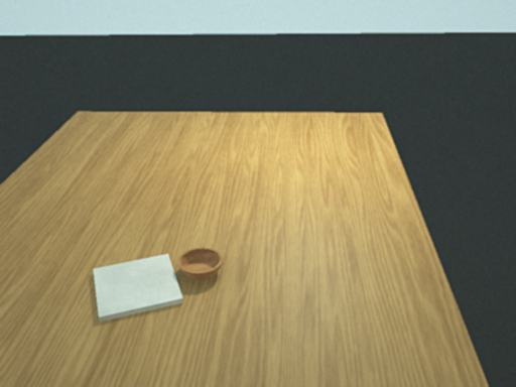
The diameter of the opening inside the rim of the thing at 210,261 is 2.2 inches.
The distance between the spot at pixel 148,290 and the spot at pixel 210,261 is 4.1 inches.
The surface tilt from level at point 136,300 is 0°.
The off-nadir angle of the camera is 61°.
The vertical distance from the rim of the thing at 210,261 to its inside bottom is 0.6 inches.
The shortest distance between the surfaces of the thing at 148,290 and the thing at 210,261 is 0.4 inches.
